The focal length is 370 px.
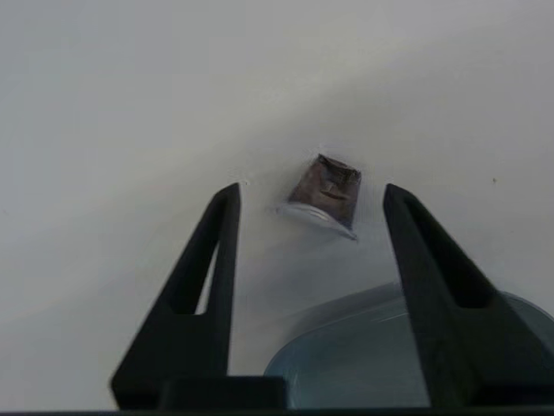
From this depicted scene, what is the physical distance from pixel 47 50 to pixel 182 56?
6.5 cm

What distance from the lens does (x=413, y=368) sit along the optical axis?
0.167 m

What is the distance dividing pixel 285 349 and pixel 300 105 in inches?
4.10

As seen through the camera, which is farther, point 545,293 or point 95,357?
point 95,357

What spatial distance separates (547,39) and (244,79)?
0.117 m

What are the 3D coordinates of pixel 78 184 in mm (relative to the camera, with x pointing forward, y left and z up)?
(185, 97, 12)

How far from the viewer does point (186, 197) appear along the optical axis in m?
0.176

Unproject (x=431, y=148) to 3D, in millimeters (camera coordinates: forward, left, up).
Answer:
(150, -63, 24)

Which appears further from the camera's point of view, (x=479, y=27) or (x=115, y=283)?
(x=115, y=283)

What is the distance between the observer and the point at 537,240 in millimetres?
150

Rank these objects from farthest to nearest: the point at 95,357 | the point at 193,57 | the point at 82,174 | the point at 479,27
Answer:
the point at 95,357, the point at 82,174, the point at 193,57, the point at 479,27

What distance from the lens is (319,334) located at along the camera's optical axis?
0.162 meters

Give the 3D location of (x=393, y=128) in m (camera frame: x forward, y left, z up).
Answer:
(0.152, -0.048, 0.033)

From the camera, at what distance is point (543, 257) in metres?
0.151

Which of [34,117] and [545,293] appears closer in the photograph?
[545,293]

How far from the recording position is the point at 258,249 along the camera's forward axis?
17.4 cm

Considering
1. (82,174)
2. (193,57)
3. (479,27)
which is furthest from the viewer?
(82,174)

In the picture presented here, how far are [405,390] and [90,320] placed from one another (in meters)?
0.165

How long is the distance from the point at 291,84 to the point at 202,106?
0.040m

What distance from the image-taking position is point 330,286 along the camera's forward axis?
6.74 inches

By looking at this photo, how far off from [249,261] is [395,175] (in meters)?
0.077

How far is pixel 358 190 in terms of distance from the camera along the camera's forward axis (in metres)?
0.155

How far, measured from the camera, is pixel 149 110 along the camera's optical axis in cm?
17.0
